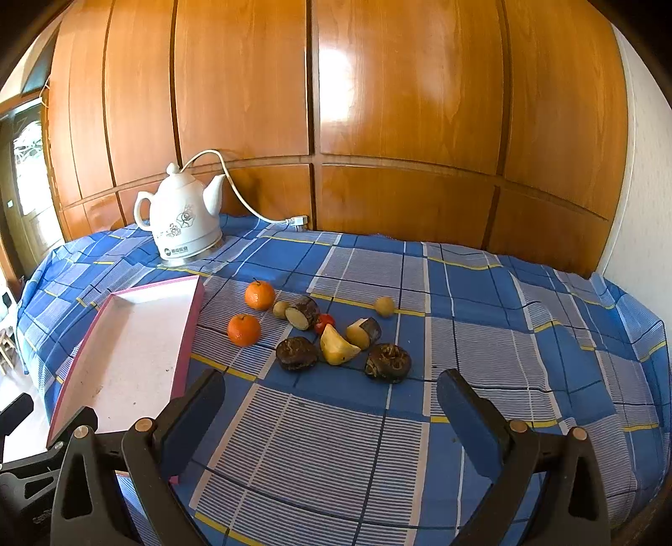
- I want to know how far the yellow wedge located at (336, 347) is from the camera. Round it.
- Roughly 26 centimeters
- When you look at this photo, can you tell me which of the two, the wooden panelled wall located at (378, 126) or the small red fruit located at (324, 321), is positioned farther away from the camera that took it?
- The wooden panelled wall
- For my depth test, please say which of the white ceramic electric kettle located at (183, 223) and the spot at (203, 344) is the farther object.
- The white ceramic electric kettle located at (183, 223)
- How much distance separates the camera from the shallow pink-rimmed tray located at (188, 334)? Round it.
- Roughly 28 centimeters
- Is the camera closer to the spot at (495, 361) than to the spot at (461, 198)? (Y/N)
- Y
